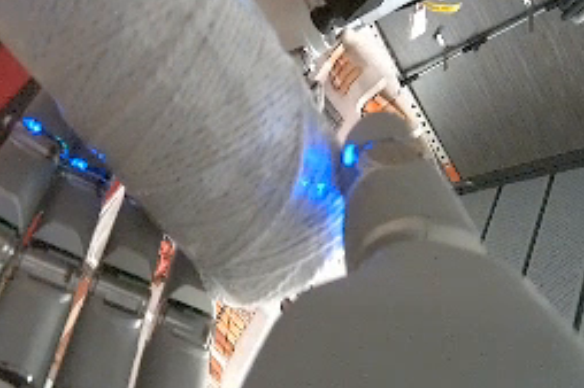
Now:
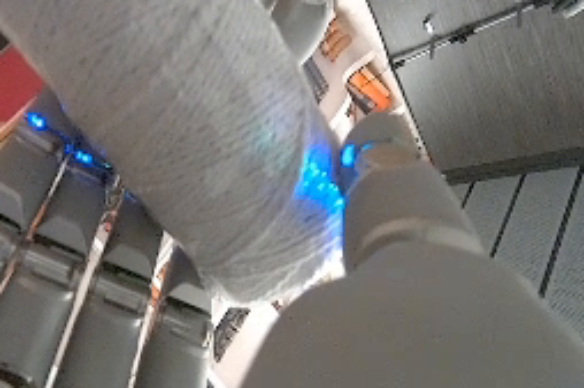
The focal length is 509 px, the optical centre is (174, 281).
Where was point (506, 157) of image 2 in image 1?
[533, 157]
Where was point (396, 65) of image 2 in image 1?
[410, 79]
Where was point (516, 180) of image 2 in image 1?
[545, 179]
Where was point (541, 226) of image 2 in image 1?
[576, 225]
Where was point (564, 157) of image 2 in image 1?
out of view
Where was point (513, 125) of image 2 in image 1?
[537, 125]
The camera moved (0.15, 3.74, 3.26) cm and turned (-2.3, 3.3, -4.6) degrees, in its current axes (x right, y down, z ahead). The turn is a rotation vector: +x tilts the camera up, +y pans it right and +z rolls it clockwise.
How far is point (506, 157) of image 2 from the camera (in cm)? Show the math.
Match in image 1: (533, 157)
Lens distortion: small, but non-square pixels can throw off triangulation
Depth by eye ≈ 215.9 cm
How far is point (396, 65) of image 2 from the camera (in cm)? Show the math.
Match in image 1: (410, 79)
Lens distortion: small, but non-square pixels can throw off triangulation
Depth by eye ≈ 216.4 cm
